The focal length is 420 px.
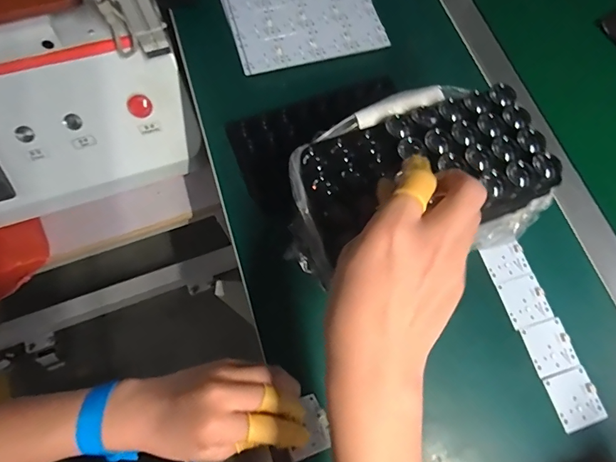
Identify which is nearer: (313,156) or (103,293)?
(313,156)

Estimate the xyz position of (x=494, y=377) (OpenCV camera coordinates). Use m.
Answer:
(0.178, 0.139, 0.386)

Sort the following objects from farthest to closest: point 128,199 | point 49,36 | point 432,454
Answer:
1. point 128,199
2. point 49,36
3. point 432,454

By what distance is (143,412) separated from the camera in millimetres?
333

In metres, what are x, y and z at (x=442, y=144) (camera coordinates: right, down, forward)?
(0.105, -0.067, 0.315)

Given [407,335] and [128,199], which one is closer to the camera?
[407,335]

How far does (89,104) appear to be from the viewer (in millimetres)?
567

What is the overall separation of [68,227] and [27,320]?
1.339ft

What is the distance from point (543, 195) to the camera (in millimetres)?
332

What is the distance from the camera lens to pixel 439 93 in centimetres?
34.2

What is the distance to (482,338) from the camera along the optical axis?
398 mm

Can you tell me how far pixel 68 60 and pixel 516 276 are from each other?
591mm

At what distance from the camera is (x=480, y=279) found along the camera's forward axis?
1.351 ft

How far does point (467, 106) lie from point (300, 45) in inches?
9.94

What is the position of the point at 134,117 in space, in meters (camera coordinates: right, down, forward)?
(-0.232, -0.154, 0.578)

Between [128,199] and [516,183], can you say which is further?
[128,199]

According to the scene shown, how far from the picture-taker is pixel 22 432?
33.8 cm

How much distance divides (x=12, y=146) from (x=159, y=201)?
0.217m

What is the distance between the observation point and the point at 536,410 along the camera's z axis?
0.371 m

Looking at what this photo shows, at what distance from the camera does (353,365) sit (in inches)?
8.64

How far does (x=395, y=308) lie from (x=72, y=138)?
21.12 inches

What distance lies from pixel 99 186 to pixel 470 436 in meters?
0.562

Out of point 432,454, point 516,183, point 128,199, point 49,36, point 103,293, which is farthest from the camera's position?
point 103,293
